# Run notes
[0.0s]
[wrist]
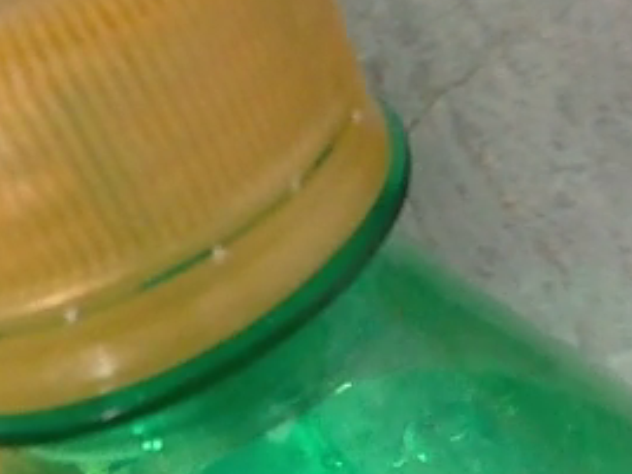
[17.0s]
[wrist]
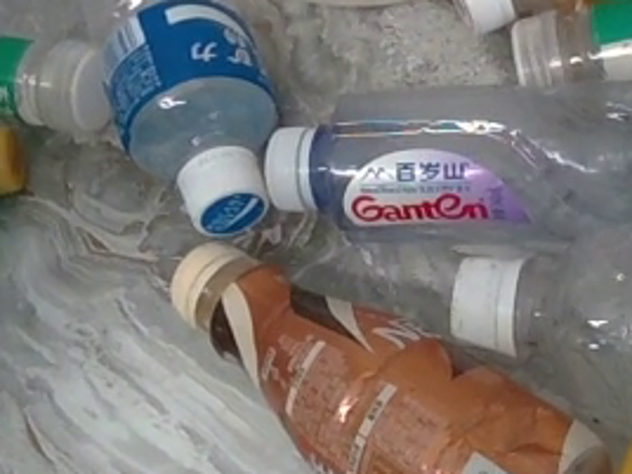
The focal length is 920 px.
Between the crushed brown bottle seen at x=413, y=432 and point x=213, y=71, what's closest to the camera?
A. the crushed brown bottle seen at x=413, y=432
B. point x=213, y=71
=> A
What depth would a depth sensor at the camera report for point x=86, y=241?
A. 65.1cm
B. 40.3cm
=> B
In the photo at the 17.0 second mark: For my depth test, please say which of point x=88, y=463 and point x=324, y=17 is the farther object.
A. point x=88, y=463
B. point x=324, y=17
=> B
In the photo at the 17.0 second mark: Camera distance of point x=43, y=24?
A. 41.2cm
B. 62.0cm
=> A
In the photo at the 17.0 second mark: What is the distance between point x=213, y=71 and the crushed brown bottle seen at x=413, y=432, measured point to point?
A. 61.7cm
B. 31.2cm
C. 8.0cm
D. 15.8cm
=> D
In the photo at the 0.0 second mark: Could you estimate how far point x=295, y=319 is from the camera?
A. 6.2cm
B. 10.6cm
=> A
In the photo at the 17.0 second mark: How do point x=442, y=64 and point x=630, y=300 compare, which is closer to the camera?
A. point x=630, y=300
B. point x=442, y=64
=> A
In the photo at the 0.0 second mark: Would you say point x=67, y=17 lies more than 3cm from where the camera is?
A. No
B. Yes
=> B
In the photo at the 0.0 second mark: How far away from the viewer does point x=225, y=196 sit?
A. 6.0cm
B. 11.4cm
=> A
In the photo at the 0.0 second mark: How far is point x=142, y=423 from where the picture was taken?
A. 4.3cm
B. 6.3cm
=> B
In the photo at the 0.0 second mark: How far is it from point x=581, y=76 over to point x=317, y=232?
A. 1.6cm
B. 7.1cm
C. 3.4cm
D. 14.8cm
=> B
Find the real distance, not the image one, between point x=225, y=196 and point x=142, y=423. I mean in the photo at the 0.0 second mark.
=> 1.6cm.
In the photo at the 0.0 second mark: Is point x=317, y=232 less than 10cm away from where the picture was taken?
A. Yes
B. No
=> A
